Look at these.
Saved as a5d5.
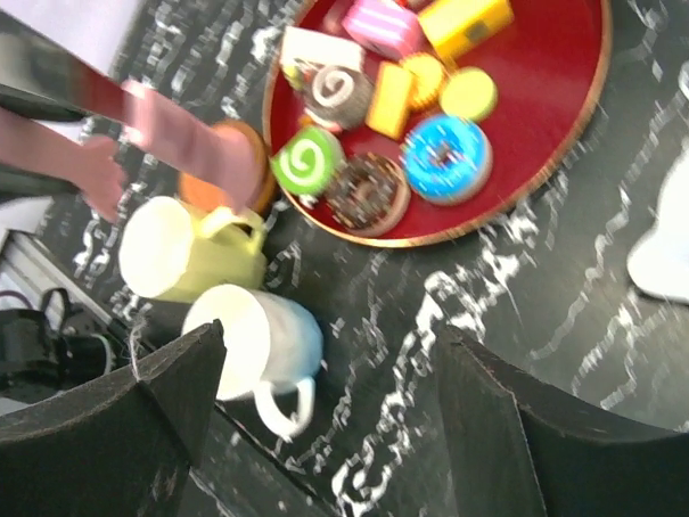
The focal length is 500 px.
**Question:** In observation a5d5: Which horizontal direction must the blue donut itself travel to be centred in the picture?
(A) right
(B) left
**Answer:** (B)

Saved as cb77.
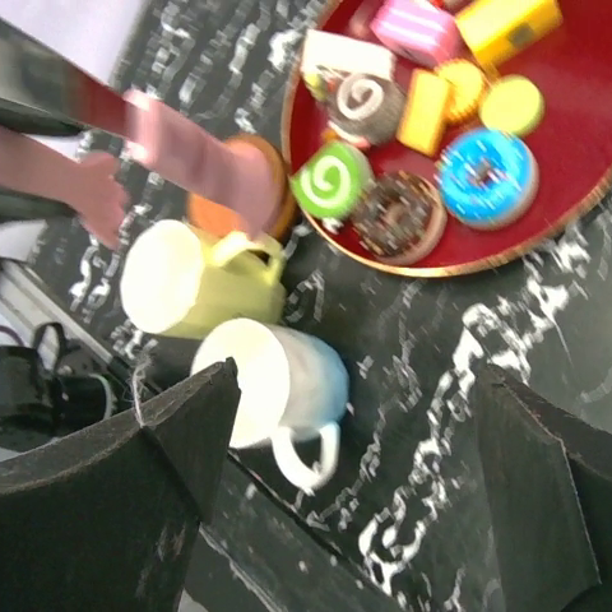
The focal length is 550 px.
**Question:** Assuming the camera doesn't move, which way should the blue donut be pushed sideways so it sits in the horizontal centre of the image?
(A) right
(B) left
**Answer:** (B)

